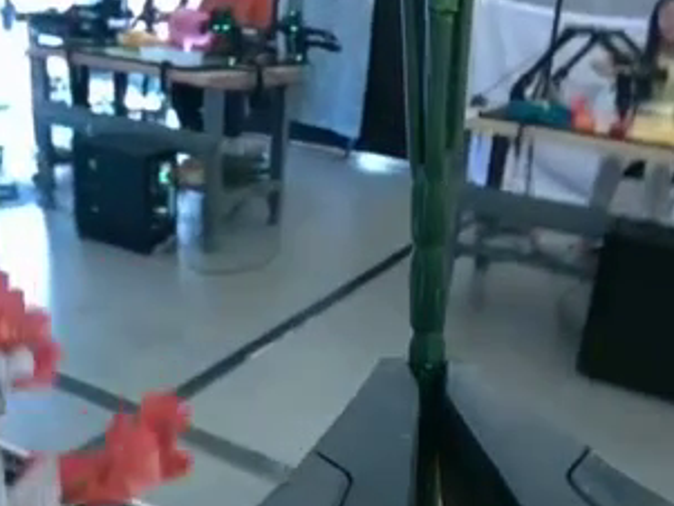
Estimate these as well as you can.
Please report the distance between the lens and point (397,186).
498 centimetres
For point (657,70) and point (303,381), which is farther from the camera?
point (657,70)
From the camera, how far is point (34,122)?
395 centimetres
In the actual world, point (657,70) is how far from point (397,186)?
222 centimetres
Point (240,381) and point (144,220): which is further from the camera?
point (144,220)
